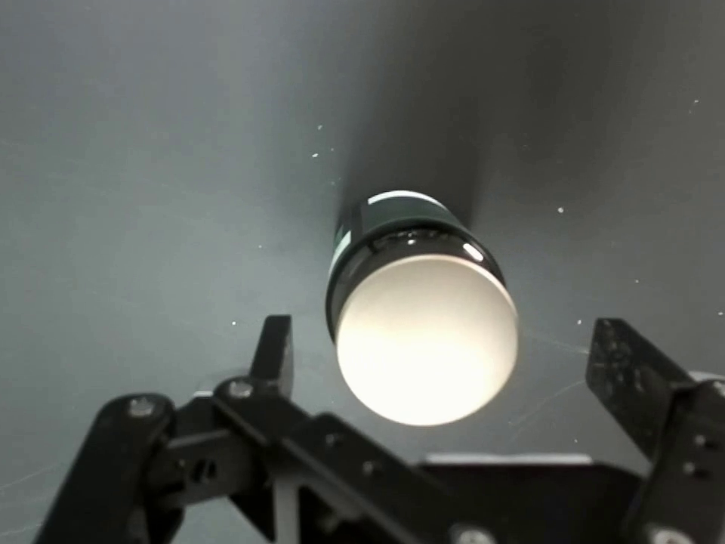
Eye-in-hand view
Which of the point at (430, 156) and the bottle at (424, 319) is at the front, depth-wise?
the bottle at (424, 319)

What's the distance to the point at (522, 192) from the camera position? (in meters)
roughly 0.271 meters

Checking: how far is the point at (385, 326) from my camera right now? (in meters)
roughly 0.164 meters

